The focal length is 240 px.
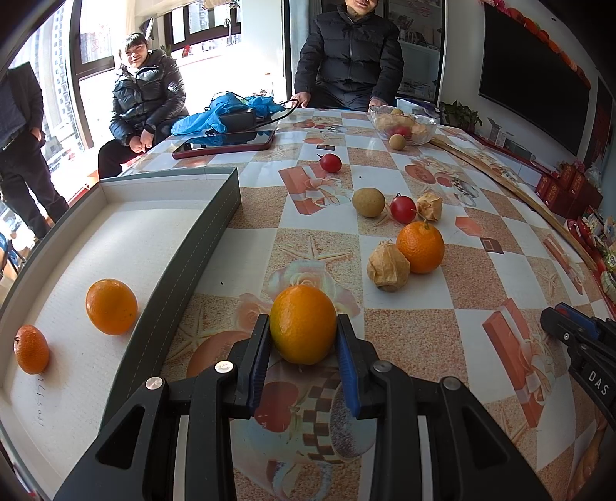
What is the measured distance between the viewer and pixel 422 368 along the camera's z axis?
0.353ft

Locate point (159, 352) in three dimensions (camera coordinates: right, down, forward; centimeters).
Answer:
(-7.8, 4.9, 10.6)

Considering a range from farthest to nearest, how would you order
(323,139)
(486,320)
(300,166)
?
(323,139) → (300,166) → (486,320)

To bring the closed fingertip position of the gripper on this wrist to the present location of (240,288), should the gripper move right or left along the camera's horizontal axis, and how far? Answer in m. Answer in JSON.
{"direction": "left", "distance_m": 0.039}

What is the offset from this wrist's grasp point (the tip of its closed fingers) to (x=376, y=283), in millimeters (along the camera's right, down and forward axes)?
(44, -23, 4)

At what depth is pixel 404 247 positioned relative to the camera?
0.143m

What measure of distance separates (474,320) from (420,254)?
6.0 cm

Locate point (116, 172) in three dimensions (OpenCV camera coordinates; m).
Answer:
(-1.077, -0.524, 0.978)

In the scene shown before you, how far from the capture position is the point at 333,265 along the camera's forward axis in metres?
0.158

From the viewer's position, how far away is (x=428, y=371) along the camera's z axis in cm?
10.6

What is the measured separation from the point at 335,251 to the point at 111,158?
4.755ft

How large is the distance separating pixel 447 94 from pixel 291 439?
234.0 centimetres

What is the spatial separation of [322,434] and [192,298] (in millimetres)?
111

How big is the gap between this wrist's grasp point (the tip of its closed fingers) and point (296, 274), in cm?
3.5

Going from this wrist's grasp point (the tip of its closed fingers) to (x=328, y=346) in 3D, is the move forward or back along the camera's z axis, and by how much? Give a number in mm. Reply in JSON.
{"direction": "back", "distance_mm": 30}

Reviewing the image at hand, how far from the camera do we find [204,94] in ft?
3.678

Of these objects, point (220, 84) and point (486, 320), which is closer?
point (486, 320)

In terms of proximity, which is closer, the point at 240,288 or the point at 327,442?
the point at 327,442

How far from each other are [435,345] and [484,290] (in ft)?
0.234

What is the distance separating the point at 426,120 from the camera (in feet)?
1.109

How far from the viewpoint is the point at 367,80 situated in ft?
2.876

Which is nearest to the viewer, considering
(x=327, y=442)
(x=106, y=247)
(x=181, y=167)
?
(x=327, y=442)

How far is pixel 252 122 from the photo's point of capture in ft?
1.188

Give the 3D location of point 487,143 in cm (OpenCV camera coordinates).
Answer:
(164.1, -106.0, 140.2)

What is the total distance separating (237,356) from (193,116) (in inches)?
18.60

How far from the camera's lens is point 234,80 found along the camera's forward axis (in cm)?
104.5

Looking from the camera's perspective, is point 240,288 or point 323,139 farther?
point 323,139
